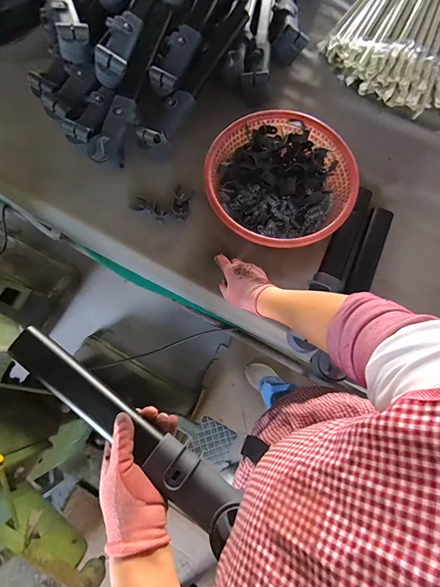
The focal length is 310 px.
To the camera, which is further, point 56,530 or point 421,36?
point 421,36

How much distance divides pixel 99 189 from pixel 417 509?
762 millimetres

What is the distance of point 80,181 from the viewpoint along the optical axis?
724 mm

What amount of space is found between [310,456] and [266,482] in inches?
2.02

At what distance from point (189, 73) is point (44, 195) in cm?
44.8

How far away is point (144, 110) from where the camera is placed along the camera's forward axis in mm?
695

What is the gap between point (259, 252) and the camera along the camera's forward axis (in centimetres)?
67.3

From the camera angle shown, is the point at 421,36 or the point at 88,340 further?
the point at 88,340

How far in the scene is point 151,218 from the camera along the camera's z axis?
692 mm

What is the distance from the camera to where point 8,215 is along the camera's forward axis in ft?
4.583

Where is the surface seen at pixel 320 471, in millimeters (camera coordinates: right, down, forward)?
(74, 132, 227)

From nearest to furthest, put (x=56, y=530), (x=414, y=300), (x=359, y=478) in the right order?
(x=359, y=478) < (x=56, y=530) < (x=414, y=300)

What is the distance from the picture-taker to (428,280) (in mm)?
662

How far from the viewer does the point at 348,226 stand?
672mm

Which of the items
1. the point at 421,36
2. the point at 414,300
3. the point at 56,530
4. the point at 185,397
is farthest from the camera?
the point at 185,397

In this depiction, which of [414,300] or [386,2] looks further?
[386,2]

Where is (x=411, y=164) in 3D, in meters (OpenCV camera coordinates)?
(0.445, -0.301, 0.716)

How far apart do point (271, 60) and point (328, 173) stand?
1.160ft

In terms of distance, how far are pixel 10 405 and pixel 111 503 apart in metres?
0.552

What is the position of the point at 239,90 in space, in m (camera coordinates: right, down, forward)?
(0.050, -0.505, 0.766)

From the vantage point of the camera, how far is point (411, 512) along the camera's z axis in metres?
0.169

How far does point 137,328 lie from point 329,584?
4.207ft

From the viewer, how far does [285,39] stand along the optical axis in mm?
739
